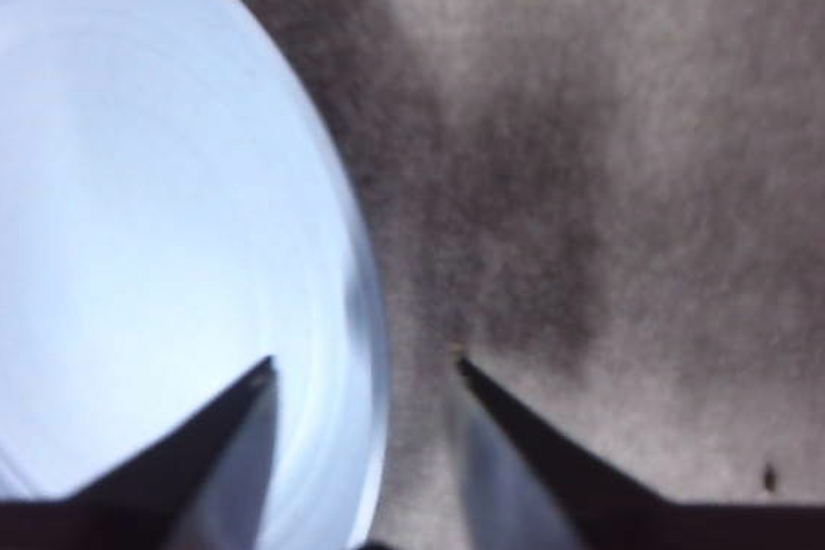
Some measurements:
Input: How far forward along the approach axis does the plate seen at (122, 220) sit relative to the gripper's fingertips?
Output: About 5.9 cm, forward only.
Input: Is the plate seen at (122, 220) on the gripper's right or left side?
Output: Easy: left.
